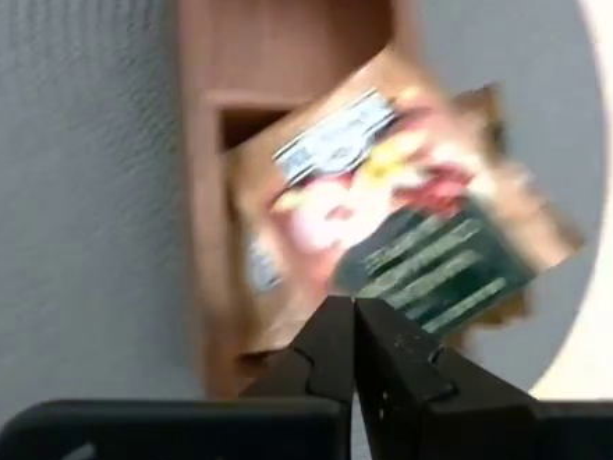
The camera depth at the spot at pixel (580,391) is 22 cm.
The distance between the lens and the spot at pixel (477,304) is 11 cm.
Between the spot at pixel (144,264) and the spot at pixel (495,81), the one more in the foreground is the spot at pixel (144,264).
Measured from the camera, the farther of the spot at pixel (605,240) and the spot at pixel (524,207) is the spot at pixel (605,240).
Measured in 3D, the distance from the spot at pixel (144,264) to the spot at pixel (475,318) is 11 cm.
From the viewpoint of this photo, the spot at pixel (475,318) is 11 cm away.
The estimated distance from the spot at pixel (524,207) to the spot at pixel (495,81) is 14 cm.
Between the spot at pixel (605,240) and the spot at pixel (580,391), the distance is 8 cm.
